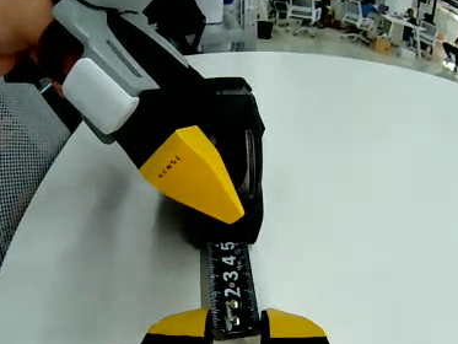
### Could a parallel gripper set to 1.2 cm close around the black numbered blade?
No

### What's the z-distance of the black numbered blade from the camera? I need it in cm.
About 12.3 cm

